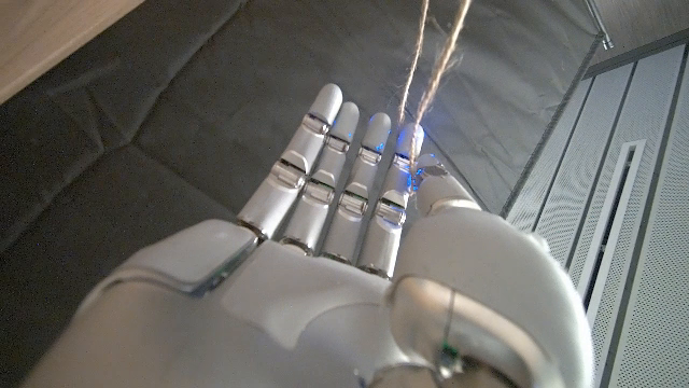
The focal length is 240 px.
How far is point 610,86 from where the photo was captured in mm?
1632

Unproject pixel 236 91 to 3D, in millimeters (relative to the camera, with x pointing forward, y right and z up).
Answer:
(405, -190, 174)

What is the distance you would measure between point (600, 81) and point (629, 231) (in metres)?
1.24

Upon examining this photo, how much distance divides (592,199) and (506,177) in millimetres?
1036

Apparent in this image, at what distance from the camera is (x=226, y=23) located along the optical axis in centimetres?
39.6

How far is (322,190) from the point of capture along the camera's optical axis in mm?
115

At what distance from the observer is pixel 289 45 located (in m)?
0.44

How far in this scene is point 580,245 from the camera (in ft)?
3.96

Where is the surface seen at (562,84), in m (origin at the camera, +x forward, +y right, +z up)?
(0.793, 0.709, 0.360)

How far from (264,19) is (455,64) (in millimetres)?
461

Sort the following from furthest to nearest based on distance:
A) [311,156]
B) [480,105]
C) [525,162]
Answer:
[525,162] > [480,105] > [311,156]

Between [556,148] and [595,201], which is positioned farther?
[556,148]

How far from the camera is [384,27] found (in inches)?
20.45

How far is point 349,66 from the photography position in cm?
48.6

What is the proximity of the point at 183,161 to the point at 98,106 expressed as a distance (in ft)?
0.39

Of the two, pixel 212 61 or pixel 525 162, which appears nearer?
pixel 212 61

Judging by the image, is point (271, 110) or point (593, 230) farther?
point (593, 230)

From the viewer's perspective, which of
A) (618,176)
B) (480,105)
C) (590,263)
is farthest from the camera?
(618,176)

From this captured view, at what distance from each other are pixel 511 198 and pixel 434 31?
0.49m

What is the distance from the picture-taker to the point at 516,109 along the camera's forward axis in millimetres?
710

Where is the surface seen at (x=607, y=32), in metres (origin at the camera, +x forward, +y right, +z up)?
(0.869, 0.940, 0.568)

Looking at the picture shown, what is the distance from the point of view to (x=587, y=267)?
3.700ft

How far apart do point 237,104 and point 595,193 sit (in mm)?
1776
